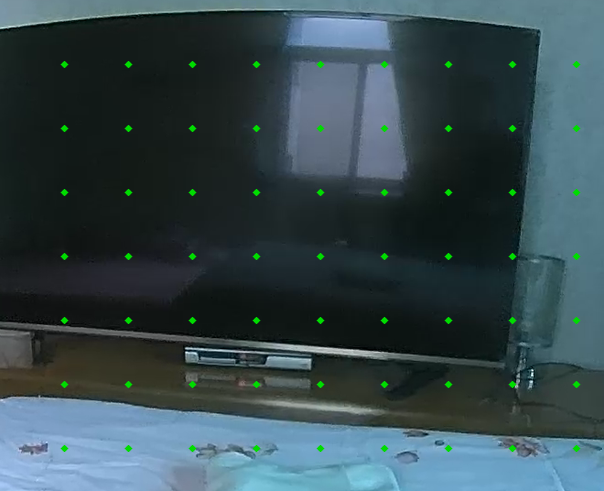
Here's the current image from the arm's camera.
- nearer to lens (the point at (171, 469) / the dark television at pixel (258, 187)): The point at (171, 469).
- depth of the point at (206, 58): 1.34 m.
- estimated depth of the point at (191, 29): 1.33 m.
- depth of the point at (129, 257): 1.41 m.
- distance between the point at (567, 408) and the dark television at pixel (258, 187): 0.76 m.
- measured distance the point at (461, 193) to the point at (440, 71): 0.25 m.
